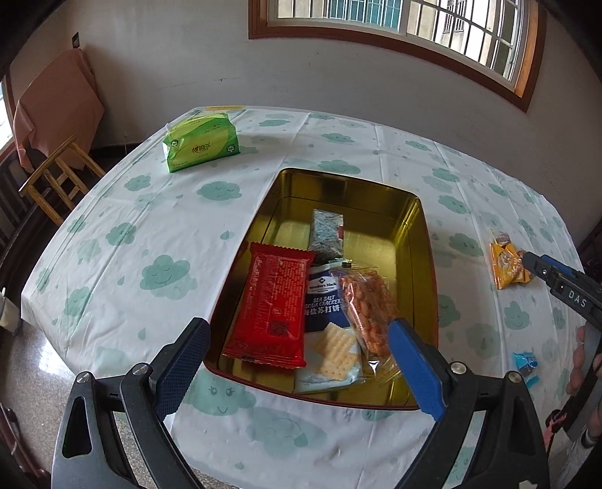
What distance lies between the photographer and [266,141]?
1.340ft

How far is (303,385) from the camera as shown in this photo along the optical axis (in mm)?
158

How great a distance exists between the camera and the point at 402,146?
0.438 metres

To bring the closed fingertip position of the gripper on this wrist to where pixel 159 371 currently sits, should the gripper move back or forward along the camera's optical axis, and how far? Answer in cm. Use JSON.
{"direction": "back", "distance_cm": 6.5}

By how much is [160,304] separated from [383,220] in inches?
11.36

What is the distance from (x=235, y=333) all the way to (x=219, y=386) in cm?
6.0

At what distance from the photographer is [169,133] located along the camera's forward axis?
326 millimetres

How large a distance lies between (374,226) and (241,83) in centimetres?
125.5

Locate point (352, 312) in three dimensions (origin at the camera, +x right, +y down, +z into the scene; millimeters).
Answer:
(40, 43, 170)

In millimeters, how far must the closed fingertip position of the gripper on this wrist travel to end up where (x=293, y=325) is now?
47

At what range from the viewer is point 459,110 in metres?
0.801

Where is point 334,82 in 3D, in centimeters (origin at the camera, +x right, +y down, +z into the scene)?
(17.6, -87.2, 91.7)

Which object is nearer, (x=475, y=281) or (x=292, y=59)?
(x=475, y=281)

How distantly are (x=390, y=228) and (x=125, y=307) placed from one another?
33.9 centimetres

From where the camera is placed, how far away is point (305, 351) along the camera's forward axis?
17.5 centimetres

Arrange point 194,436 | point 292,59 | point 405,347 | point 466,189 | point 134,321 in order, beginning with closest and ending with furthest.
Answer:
point 405,347 < point 194,436 < point 134,321 < point 466,189 < point 292,59

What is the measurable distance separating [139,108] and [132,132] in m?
0.276

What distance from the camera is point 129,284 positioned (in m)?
0.222

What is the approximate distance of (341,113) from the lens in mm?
1044

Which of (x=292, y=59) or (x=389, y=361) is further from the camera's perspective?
(x=292, y=59)

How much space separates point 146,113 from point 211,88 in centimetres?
65.9

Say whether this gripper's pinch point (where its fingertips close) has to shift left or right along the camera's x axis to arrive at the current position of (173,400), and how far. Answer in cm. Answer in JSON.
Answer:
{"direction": "left", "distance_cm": 4.8}

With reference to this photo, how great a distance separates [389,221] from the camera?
0.291 metres

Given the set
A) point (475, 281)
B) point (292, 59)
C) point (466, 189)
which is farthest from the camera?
point (292, 59)

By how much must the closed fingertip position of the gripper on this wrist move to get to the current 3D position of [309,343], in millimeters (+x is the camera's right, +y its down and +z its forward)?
(8, 36, 47)

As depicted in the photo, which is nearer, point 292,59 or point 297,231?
point 297,231

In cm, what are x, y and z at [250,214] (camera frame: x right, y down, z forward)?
(-6.3, -5.3, 29.1)
